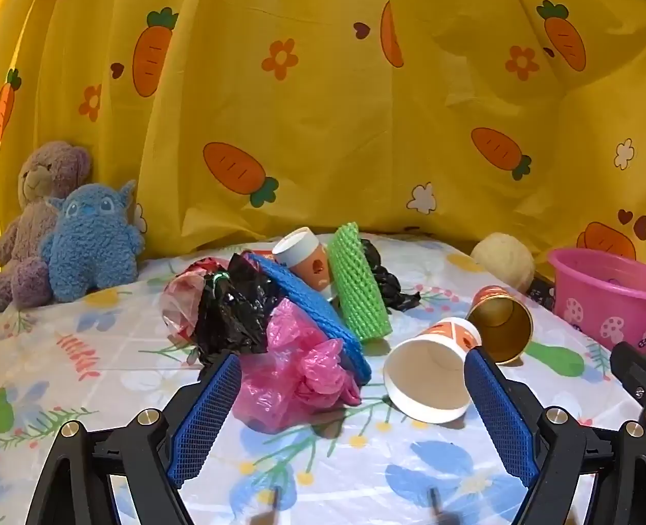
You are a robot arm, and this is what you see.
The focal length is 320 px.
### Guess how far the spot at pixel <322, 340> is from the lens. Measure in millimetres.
~198 mm

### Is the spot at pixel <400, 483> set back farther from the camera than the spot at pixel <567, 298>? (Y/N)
N

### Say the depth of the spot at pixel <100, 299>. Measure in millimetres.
~380 mm

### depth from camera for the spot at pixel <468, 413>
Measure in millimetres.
~212 mm

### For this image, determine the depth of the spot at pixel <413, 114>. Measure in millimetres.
~484 mm

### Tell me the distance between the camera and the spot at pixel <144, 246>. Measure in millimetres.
~482 mm

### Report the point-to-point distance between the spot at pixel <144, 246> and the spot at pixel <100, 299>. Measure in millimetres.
~132 mm

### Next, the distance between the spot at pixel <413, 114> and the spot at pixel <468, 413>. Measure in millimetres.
~471 mm

